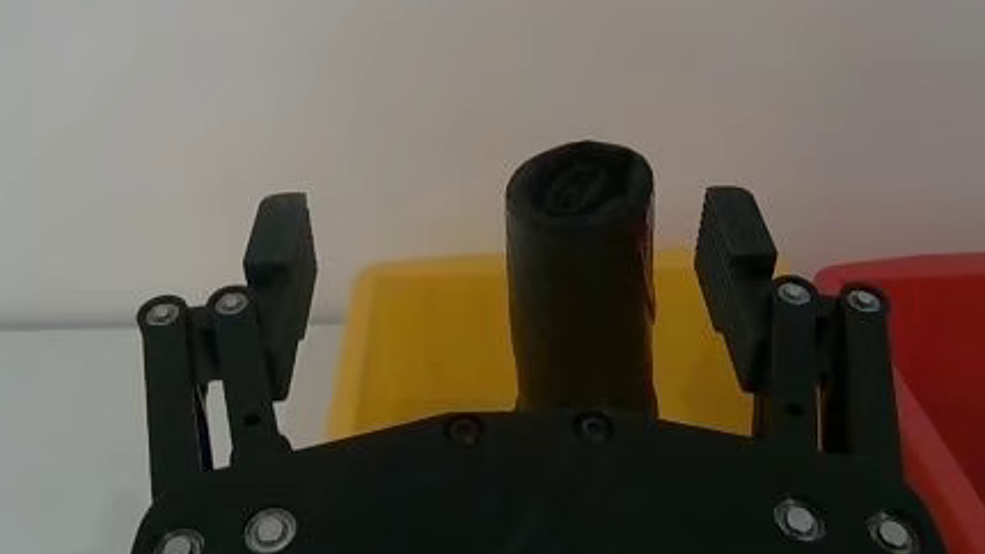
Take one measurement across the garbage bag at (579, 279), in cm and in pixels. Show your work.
Actual size ≈ 4.1 cm
Edge pixels: (508, 280), (652, 278)
Apparent size = √((652 − 508)² + (280 − 278)²) = 144 px
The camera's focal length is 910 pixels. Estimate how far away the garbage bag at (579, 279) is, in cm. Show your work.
Depth = focal length × actual size ÷ apparent size = 910 × 4.1 ÷ 144 = 25.9 cm
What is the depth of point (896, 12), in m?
0.41
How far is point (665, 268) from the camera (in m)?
0.40
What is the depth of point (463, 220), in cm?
47.2
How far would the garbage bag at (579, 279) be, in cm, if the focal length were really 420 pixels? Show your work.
Depth = focal length × actual size ÷ apparent size = 420 × 4.1 ÷ 144 = 12.0 cm
